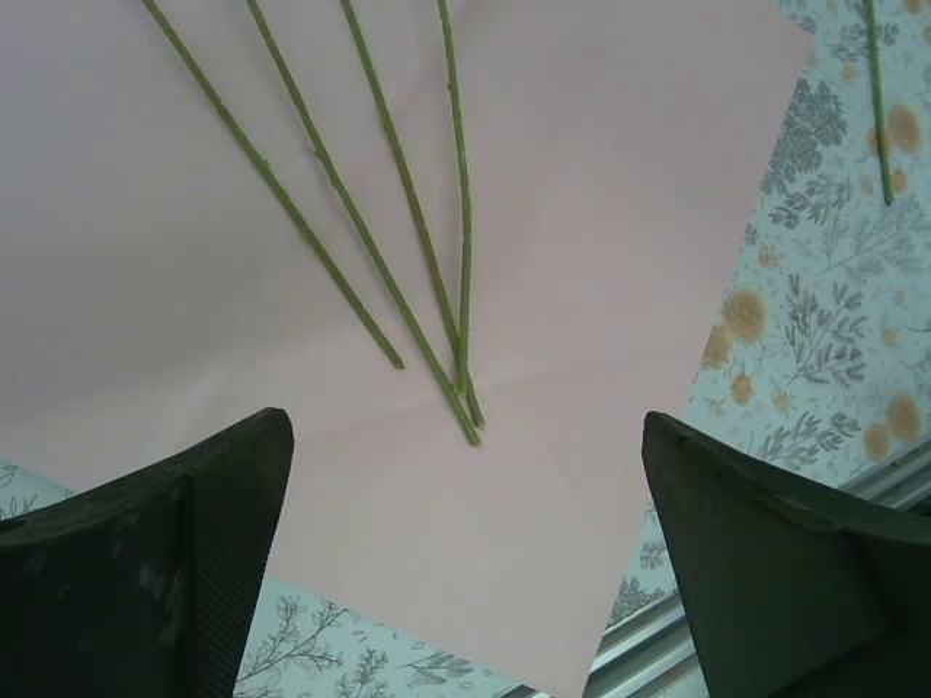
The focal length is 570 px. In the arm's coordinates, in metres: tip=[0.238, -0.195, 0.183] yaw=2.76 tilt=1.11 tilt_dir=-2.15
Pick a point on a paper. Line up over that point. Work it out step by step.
Paper: at (169, 309)
Where the gripper would land: (353, 444)
Error right in the picture ≈ -0.095 m
Error up in the picture ≈ 0.065 m
Picture right, in the arm's axes = (cos(yaw), sin(yaw)) = (cos(2.76), sin(2.76)) = (-0.928, 0.372)
Picture up, in the arm's axes = (-sin(yaw), cos(yaw)) = (-0.372, -0.928)
Move = error right × picture right + error up × picture up = -0.095 × (-0.928, 0.372) + 0.065 × (-0.372, -0.928) = (0.064, -0.096) m
Goal = tip + move = (0.238, -0.195) + (0.064, -0.096) = (0.302, -0.291) m
Distance to move = √(0.064² + (-0.096)²) = 0.115 m
Already lined up (within 0.02 m)? 0.115 ≥ 0.02, so no
